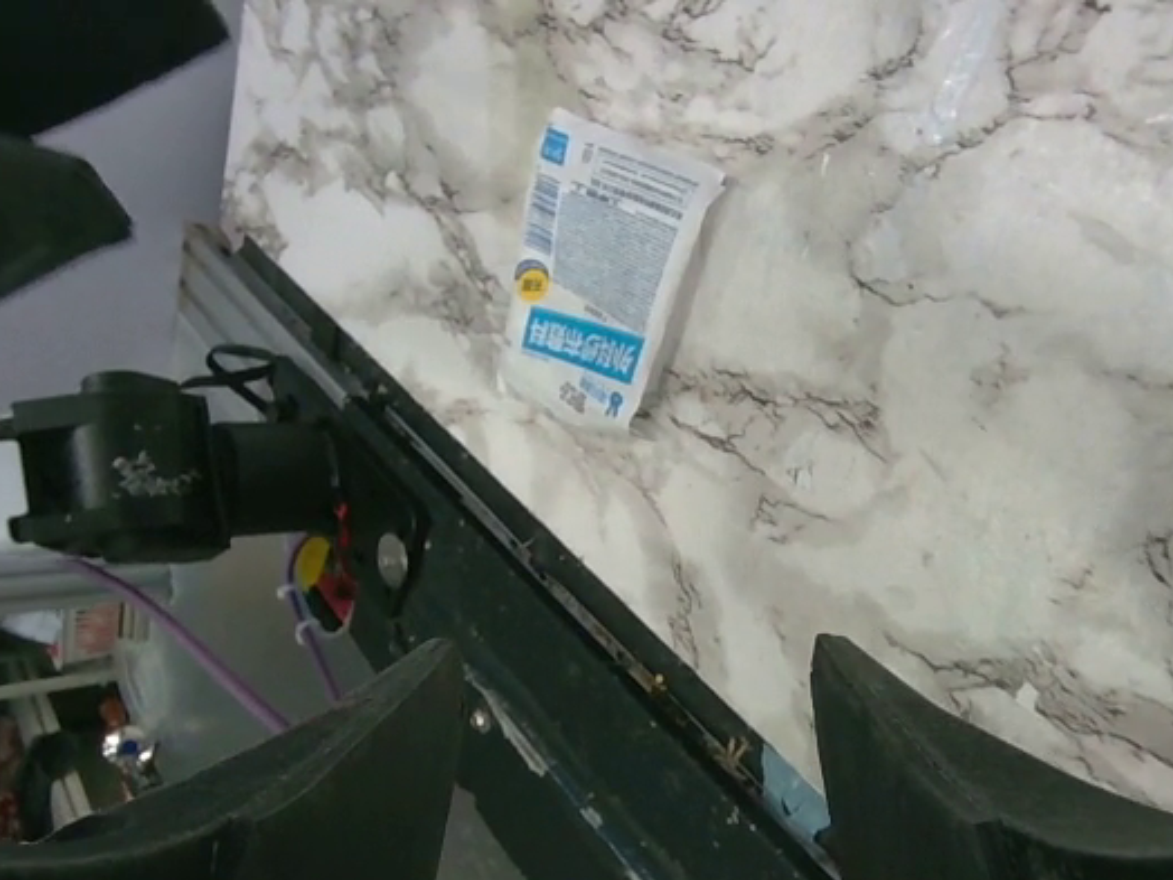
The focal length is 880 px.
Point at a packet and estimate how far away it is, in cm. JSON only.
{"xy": [616, 207], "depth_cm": 30.5}
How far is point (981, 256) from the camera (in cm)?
23.2
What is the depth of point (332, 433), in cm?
49.4
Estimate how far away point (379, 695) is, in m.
0.115
